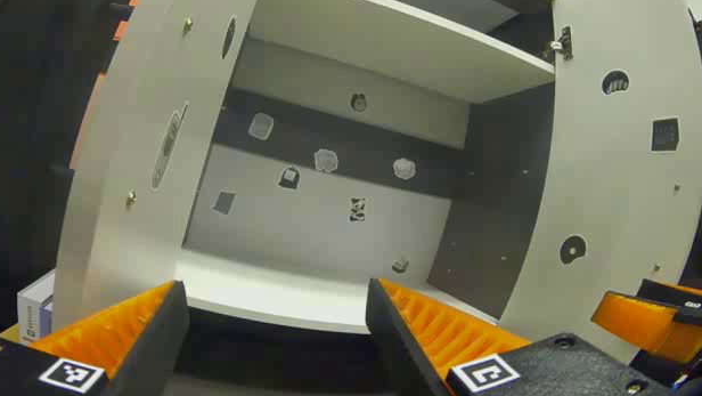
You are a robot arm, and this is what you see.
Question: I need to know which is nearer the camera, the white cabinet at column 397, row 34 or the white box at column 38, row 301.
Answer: The white box.

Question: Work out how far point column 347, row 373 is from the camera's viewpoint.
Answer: About 660 mm.

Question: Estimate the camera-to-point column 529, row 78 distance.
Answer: About 543 mm.

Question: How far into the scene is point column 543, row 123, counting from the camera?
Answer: About 542 mm.

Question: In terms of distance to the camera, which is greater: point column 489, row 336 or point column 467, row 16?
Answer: Point column 467, row 16.

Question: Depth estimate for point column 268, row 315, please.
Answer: About 436 mm.

